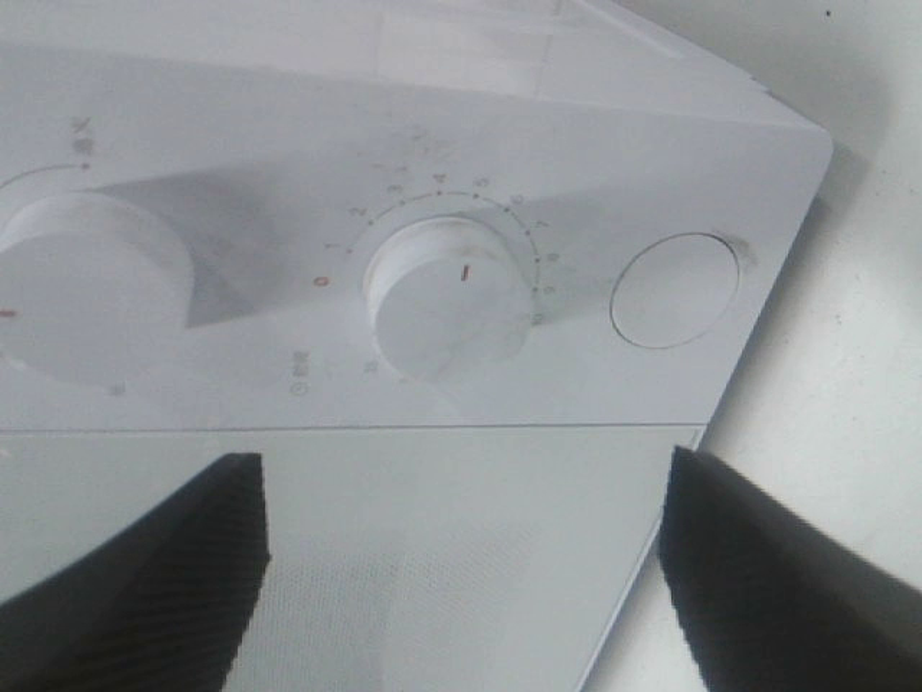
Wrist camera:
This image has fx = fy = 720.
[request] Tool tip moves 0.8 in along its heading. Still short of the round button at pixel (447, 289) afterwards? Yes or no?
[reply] Yes
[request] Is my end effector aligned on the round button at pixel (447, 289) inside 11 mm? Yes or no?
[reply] No
